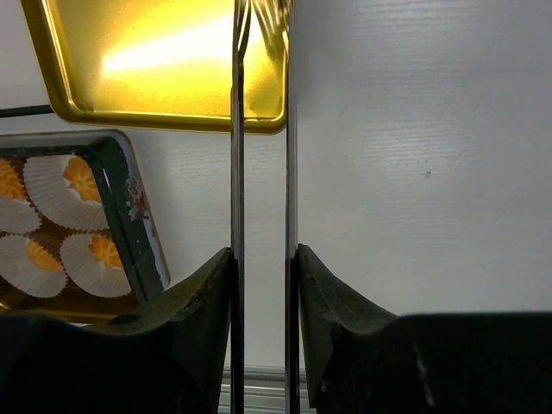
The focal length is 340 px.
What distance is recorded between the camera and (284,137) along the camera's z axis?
26.2 cm

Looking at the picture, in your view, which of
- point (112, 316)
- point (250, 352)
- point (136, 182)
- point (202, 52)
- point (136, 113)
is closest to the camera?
point (202, 52)

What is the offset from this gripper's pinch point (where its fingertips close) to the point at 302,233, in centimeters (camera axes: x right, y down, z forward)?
(2.7, 0.2, 15.3)

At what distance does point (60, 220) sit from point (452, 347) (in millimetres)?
335

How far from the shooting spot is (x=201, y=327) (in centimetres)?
8.2

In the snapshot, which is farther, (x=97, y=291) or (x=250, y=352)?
(x=250, y=352)

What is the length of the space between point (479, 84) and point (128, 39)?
9.50 inches

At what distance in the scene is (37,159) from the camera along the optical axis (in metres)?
0.275

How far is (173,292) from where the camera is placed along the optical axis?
9.3 centimetres

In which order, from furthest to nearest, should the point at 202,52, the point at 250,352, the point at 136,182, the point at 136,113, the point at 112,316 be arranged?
1. the point at 250,352
2. the point at 112,316
3. the point at 136,182
4. the point at 136,113
5. the point at 202,52

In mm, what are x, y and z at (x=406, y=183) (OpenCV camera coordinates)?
(101, -21, 267)

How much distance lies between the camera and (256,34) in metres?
0.225

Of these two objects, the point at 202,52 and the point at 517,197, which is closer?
the point at 202,52

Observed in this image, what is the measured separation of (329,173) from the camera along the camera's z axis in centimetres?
27.2

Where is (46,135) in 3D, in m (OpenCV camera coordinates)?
(-0.194, -0.062, 0.282)

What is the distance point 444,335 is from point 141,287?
11.91 inches

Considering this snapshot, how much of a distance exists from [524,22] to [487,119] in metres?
0.059

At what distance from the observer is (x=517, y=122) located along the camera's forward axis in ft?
0.770

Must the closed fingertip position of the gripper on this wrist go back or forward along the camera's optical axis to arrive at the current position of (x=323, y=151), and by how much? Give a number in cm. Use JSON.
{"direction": "forward", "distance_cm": 11.5}

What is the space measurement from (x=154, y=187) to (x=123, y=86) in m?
0.088

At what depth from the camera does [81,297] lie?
0.334m

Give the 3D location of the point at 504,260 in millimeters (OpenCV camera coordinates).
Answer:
(194, 43, 288)

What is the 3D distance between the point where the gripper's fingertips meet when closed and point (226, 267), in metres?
0.033

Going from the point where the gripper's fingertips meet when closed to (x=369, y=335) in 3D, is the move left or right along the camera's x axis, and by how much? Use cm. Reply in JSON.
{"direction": "right", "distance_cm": 1.6}

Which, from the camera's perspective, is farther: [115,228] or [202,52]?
[115,228]

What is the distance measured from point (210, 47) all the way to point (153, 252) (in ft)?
0.619

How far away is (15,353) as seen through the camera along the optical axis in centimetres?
3.2
